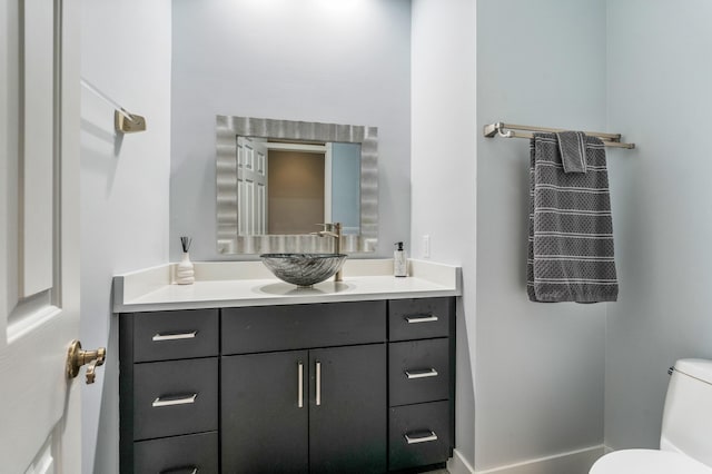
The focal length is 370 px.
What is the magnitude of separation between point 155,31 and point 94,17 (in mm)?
629

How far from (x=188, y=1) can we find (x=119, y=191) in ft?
4.04

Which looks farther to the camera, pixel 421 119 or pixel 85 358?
pixel 421 119

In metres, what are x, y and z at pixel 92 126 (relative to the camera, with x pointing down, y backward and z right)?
(-0.35, -1.17, -0.84)

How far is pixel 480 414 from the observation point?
155 centimetres

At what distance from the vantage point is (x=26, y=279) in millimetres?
495

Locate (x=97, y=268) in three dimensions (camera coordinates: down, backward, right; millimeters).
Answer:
(103, -1189, -842)

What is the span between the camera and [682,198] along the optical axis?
1396 mm

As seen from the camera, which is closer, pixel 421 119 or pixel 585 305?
pixel 585 305

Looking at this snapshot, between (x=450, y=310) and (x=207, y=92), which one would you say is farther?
(x=207, y=92)

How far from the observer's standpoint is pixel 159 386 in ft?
4.43

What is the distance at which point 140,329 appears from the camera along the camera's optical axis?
1.34m

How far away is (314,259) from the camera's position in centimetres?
154

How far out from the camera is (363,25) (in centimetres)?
216

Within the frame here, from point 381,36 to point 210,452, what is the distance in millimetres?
2292

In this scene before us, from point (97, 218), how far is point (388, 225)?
145cm

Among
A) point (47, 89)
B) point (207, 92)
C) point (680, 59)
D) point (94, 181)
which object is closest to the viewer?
point (47, 89)

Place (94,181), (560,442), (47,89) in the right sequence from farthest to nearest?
1. (560,442)
2. (94,181)
3. (47,89)

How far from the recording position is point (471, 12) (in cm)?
158

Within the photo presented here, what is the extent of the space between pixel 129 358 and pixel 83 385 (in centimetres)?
24

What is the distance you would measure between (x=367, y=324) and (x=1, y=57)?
135cm

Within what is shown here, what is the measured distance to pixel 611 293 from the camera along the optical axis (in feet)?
4.99

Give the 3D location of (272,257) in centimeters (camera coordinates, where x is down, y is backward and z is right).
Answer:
(9, -163, -37)
